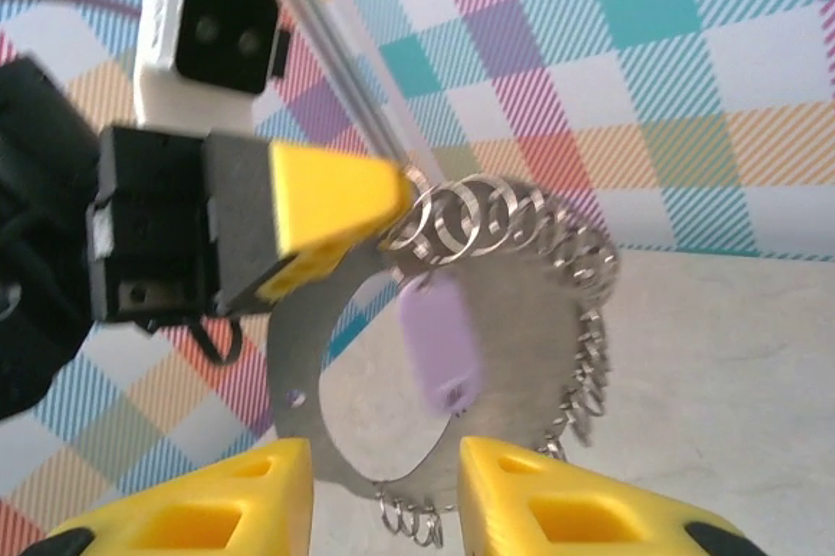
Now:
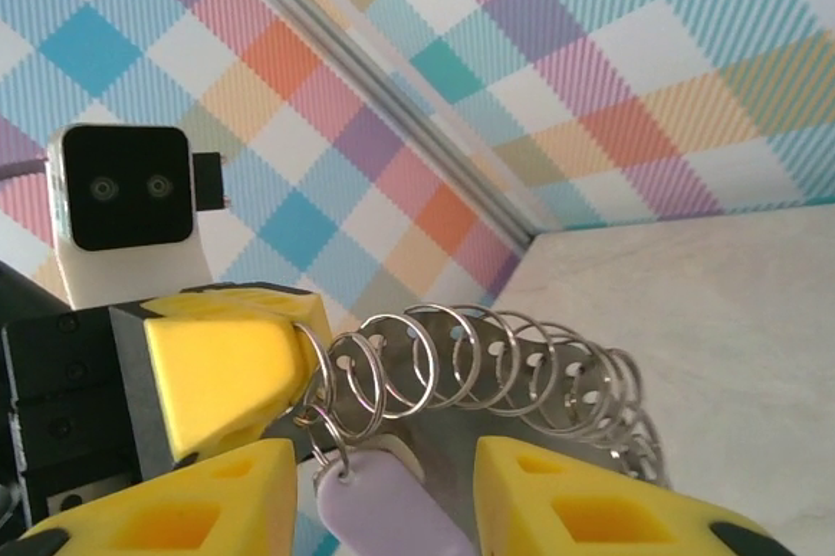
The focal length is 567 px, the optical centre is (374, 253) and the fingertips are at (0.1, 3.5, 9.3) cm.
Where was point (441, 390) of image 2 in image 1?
[516, 235]
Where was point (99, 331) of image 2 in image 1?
[184, 151]
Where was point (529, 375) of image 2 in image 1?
[558, 247]
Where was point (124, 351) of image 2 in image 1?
[226, 168]
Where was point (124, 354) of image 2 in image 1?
[225, 170]
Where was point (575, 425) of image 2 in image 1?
[577, 288]
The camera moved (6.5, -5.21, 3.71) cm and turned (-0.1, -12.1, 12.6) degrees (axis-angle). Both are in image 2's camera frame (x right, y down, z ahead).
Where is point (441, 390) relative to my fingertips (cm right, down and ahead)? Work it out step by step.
In image 1: (516, 235)
Lens distortion: small
With the camera's turn undone = (516, 235) rotated by (0.1, 12.1, -12.6) degrees = (643, 186)
Disparity in y = 186 - 390 = -204 px
Pixels from centre = 186 - 253 = -67 px
Depth = (focal length * move down - pixels from centre * move ahead) / disparity = (567 * (-5.21) - (-67) * 3.71) / (-204) = (-2954.07 - (-248.57)) / (-204) = -2705.5 / (-204) = 13.3 cm
Right of the camera = (x - centre x) * depth / focal length = (441 - 374) * 13.3 / 567 = 1.6 cm
Down from the camera = (y - centre y) * depth / focal length = (390 - 253) * 13.3 / 567 = 3.2 cm
From the fingertips = (right, down, depth) - fingertips = (1.6, 3.2, 13.3) - (0.1, 3.5, 9.3) = (1.5, -0.3, 4.0) cm
If I closed now, would that point be between the fingertips? no
